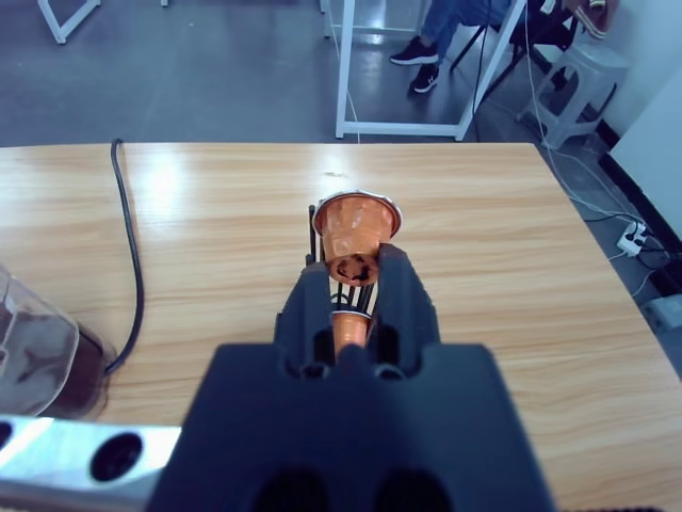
**Question:** Is the surface at [150, 318] farther from the camera than the surface at [199, 67]?
Options: Yes | No
**Answer:** No

**Question:** If I'm looking through this camera, how far away is the surface at [193, 334]?
Options: 0.18 meters | 0.33 meters
**Answer:** 0.33 meters

**Question:** camera to the surface at [436, 118] distance pls
Options: 4.06 meters | 1.92 meters
**Answer:** 1.92 meters

**Question:** Depth check: which is nearer the camera, the surface at [667, 467] or the surface at [352, 102]?
Options: the surface at [667, 467] | the surface at [352, 102]
**Answer:** the surface at [667, 467]

**Question:** What is the depth value of the surface at [42, 74]?
Options: 1.79 meters | 8.79 meters | 3.04 meters | 5.17 meters
**Answer:** 1.79 meters

**Question:** Q: distance between the surface at [150, 318] and the surface at [352, 102]?
Options: 1.91 meters | 0.99 meters
**Answer:** 1.91 meters

